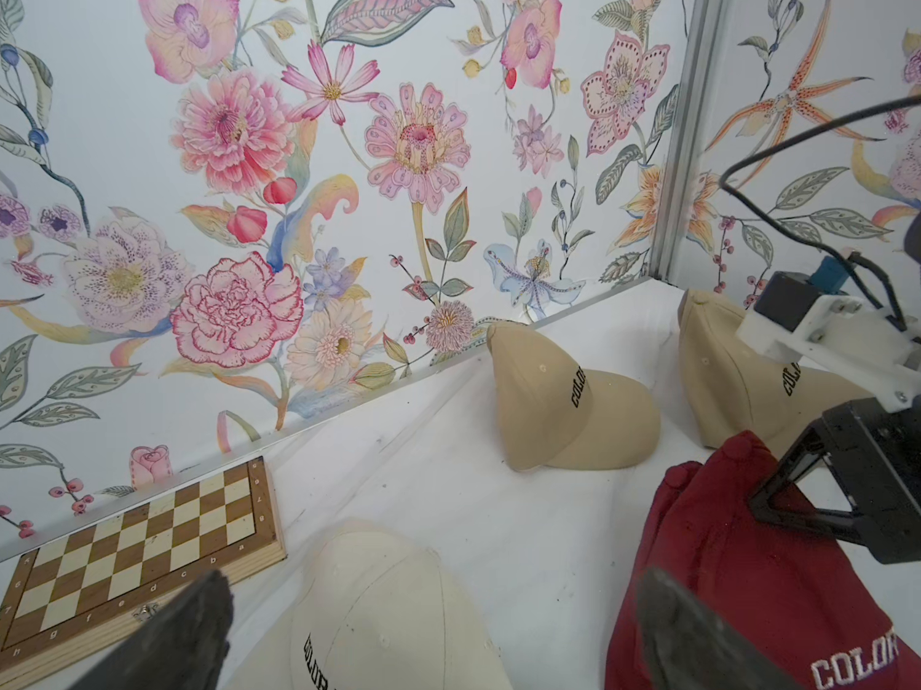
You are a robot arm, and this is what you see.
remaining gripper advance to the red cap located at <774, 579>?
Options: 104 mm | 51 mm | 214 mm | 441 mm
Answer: 104 mm
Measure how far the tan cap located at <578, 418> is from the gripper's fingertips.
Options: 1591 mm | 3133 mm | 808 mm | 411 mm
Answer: 411 mm
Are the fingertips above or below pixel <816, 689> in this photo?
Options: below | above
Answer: above
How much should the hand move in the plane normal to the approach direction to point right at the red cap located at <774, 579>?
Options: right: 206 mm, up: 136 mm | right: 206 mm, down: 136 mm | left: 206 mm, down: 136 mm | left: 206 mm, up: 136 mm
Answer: right: 206 mm, down: 136 mm
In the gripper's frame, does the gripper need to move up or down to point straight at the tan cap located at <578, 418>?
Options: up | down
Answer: down
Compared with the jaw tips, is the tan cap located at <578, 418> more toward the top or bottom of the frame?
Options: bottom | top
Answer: top
